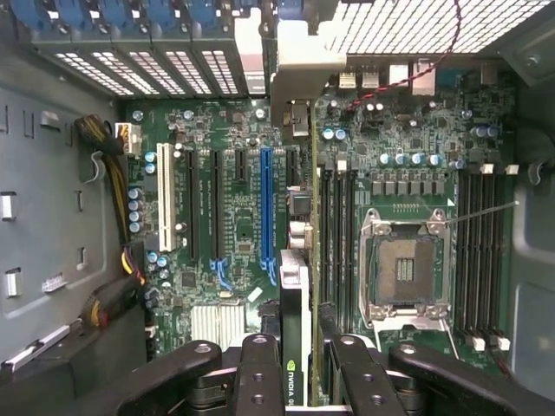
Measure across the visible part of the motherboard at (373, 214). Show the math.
True size ≈ 31.8 cm
Endpoints: (129, 203), (510, 221)
Apparent size = √((510 − 129)² + (221 − 203)²) = 381 px
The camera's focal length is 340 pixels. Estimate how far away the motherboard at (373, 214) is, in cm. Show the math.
Depth = focal length × true size / apparent size = 340 × 31.8 / 381 = 28.4 cm
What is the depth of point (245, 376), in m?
0.084
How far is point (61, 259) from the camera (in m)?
0.207
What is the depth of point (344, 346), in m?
0.105
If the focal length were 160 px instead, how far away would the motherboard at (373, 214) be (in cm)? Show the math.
Depth = focal length × true size / apparent size = 160 × 31.8 / 381 = 13.4 cm
